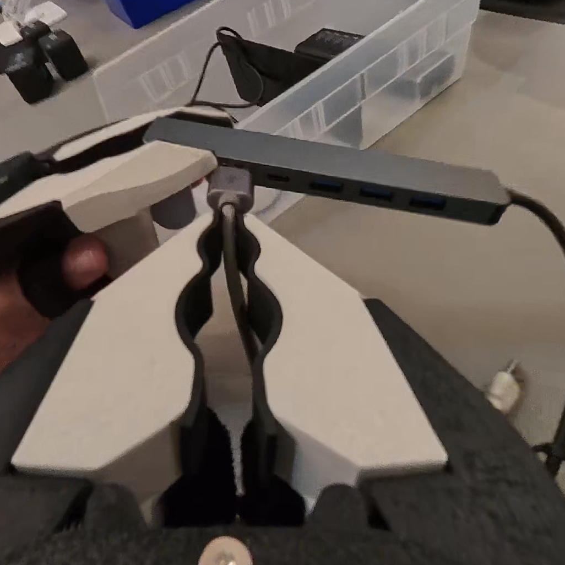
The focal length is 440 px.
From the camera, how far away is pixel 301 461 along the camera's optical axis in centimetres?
7.1

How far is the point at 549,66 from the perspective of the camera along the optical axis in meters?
0.413

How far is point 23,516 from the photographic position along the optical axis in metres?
0.056

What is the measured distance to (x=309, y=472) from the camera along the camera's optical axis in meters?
0.071

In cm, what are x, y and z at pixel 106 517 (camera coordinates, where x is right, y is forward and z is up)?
(-2.3, 5.6, -3.0)

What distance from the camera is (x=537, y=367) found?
0.836 feet

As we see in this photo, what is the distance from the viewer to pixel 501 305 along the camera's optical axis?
28.0cm

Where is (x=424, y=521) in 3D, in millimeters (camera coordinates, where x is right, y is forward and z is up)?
(17, 61, -31)

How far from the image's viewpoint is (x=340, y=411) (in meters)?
0.074

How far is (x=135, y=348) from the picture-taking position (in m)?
0.081

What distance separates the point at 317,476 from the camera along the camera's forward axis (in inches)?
2.75
